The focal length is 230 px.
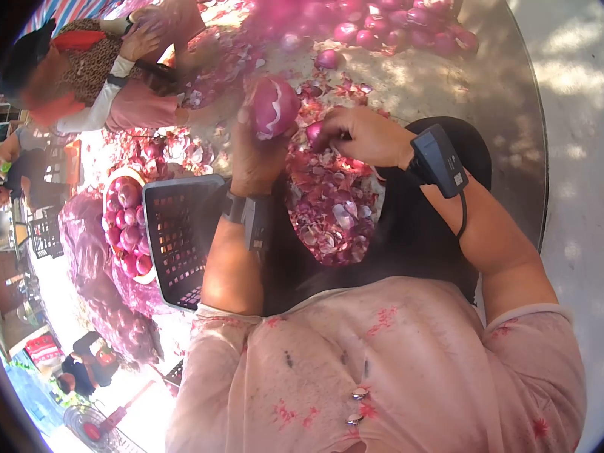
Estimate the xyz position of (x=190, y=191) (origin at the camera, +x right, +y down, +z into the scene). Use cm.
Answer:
(-48.1, -14.8, 91.1)

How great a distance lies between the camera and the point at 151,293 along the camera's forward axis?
94.0 centimetres

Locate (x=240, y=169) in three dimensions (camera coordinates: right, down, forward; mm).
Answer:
(-77, -70, 275)

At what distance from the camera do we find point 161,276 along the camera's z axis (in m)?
0.739

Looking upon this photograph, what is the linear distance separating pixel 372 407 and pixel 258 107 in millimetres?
311

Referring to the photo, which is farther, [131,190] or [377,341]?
[131,190]

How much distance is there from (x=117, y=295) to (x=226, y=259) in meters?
1.663

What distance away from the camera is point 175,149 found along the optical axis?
0.875 m

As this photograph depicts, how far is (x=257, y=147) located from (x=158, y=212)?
67.5 centimetres

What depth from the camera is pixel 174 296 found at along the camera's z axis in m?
0.752

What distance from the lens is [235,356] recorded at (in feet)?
0.803

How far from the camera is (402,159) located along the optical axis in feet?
0.765

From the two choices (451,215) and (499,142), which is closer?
(451,215)

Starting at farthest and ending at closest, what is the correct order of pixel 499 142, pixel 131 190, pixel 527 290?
pixel 131 190 → pixel 499 142 → pixel 527 290

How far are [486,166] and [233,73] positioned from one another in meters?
0.892

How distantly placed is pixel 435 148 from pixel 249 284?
27.8 centimetres

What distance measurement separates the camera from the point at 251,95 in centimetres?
21.9

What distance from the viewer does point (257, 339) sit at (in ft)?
0.823

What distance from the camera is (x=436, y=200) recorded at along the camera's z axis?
243 mm

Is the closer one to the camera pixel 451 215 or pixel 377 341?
pixel 377 341

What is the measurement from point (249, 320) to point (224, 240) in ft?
0.396

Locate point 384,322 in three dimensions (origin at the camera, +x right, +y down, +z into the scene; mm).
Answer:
(83, 100, 214)

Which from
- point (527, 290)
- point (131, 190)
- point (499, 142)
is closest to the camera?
point (527, 290)
